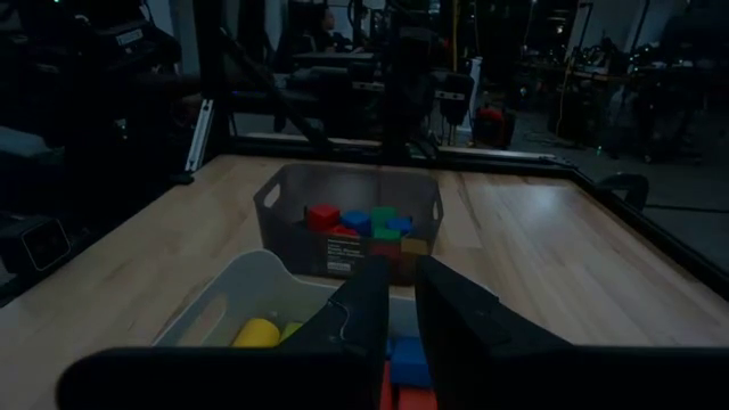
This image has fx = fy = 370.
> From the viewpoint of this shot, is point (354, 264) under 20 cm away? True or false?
false
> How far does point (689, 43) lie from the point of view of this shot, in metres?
Looks like 3.637 m.
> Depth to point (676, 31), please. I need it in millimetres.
3702 mm from the camera.
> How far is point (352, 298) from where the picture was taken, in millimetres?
Around 76 mm.
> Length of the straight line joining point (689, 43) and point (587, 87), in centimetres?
About 92.6 cm apart.
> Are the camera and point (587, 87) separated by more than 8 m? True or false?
false
